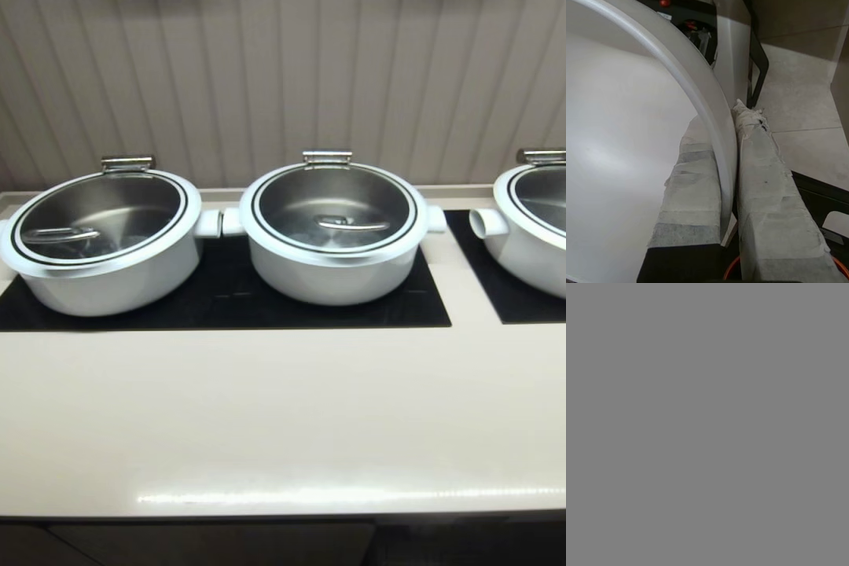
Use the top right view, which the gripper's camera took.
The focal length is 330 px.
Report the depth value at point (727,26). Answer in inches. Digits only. 29.4
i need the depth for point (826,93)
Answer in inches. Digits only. 39.6
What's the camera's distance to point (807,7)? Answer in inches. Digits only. 34.0
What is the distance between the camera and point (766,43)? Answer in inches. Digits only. 37.4
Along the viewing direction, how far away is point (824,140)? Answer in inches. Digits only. 44.4
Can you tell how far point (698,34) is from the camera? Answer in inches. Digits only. 32.3
